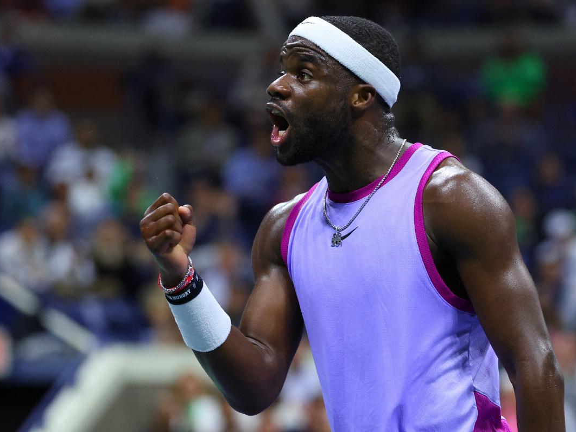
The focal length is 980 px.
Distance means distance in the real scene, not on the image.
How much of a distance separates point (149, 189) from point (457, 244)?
9125 millimetres

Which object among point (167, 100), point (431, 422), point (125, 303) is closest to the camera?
point (431, 422)

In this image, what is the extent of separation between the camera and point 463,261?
8.98 ft

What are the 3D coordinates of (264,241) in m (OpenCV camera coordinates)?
(-0.08, 0.09, 3.30)

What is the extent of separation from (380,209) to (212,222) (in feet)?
24.6

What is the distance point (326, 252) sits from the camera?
3.04 m

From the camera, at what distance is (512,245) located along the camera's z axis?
8.86 ft

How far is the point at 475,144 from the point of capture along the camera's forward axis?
1194cm

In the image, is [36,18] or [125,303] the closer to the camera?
[125,303]

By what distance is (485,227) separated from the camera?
268 centimetres

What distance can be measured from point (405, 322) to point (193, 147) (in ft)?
30.6

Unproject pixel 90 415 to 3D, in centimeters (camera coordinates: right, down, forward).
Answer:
(-169, 171, 844)

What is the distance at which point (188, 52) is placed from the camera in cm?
1429

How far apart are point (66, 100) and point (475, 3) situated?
20.6 feet

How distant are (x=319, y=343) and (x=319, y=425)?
4280 mm

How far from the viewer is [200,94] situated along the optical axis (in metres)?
12.8

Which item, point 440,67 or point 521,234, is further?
point 440,67

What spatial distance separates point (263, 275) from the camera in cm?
327

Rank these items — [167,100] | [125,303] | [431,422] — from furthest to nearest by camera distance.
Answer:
[167,100], [125,303], [431,422]

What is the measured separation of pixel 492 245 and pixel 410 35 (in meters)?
11.0

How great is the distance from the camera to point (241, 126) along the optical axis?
12.4 metres

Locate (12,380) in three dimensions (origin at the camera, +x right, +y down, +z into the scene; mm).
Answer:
(-2376, 1416, 8483)
